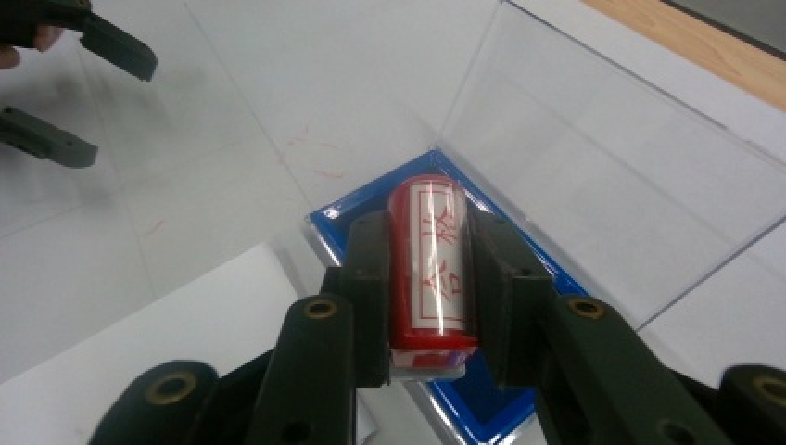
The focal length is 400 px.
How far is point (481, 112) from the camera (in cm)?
27.1
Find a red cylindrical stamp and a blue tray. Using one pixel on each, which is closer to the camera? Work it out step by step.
Red cylindrical stamp: pixel (432, 317), depth ≈ 8.5 cm
Blue tray: pixel (486, 412), depth ≈ 15.3 cm
Comparison: 8.5 < 15.3
Closer: red cylindrical stamp
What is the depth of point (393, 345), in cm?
8.5
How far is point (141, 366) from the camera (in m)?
0.176
